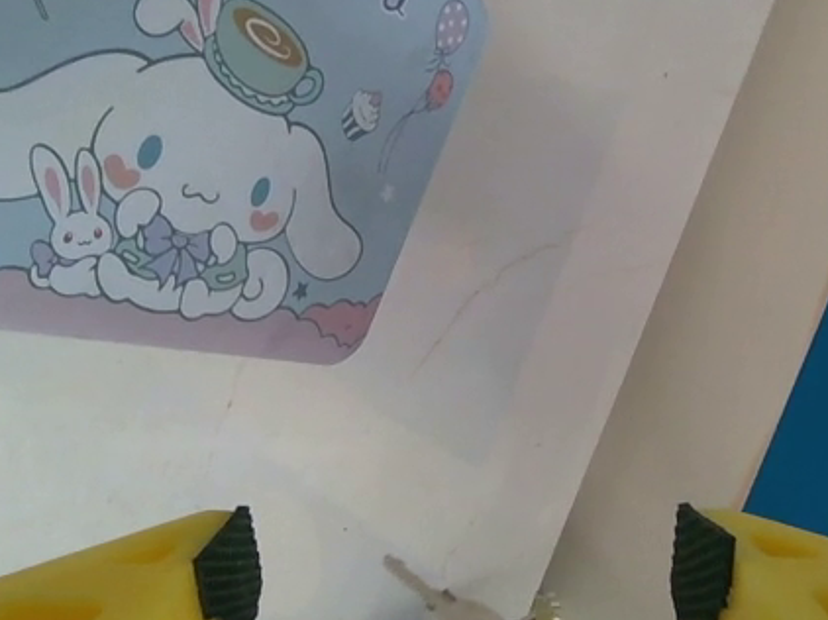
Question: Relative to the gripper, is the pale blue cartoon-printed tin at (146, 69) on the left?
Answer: yep

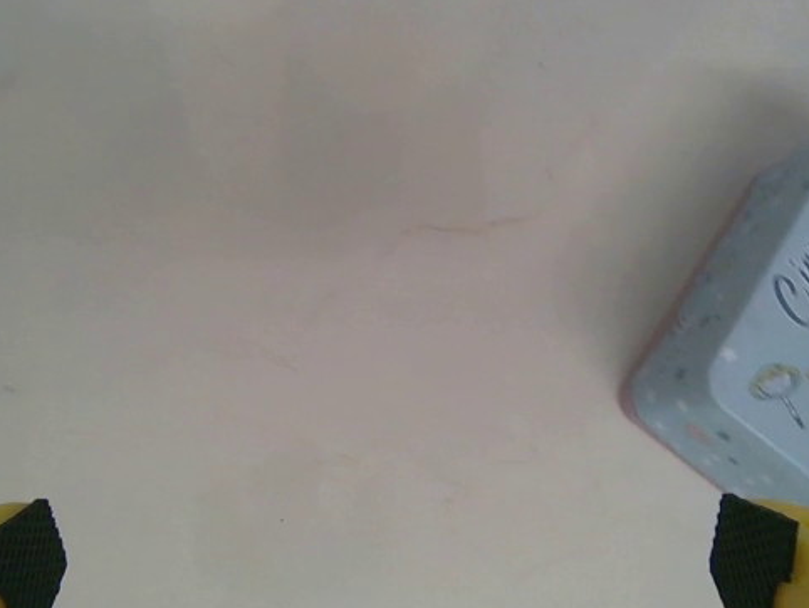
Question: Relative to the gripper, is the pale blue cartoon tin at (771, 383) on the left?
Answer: nope

